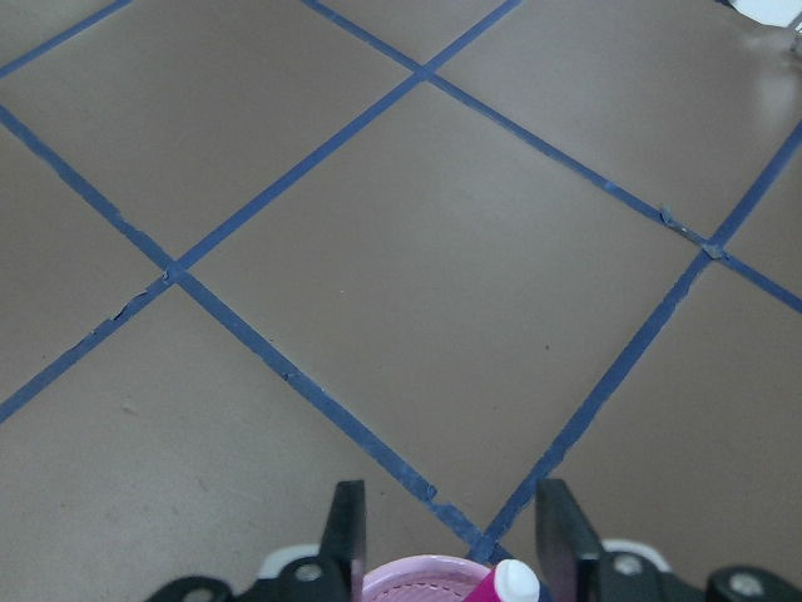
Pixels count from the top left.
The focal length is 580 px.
Does aligning the hand with the pink pen at x=510, y=582 involve moving right?
Yep.
How far forward until the jaws are level with the pink pen at x=510, y=582? Tell me briefly.
Approximately 15 millimetres.
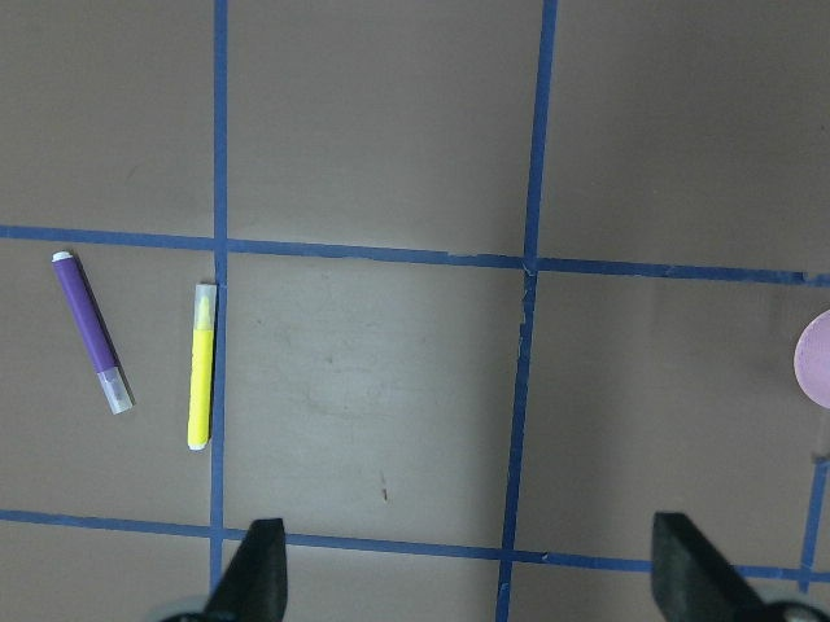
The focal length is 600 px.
Does aligning the hand with the purple pen at x=65, y=264 involve moving right?
Nope.
How far forward until the jaws are level with the purple pen at x=65, y=264? Tell me briefly.
Approximately 313 millimetres.
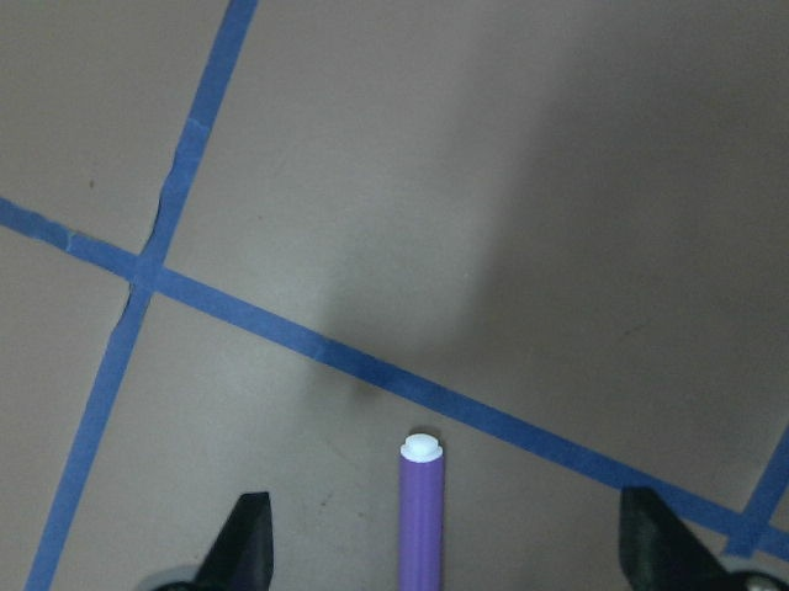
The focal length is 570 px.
How far forward until the jaws are level with the purple pen at x=421, y=452? Tell me briefly.
Approximately 44 millimetres.
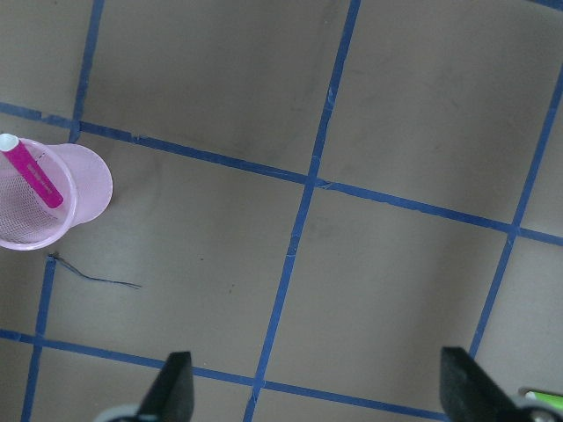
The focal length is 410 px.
How far forward until the jaws are level with the pink pen at x=12, y=147? Tell me briefly.
Approximately 151 millimetres.
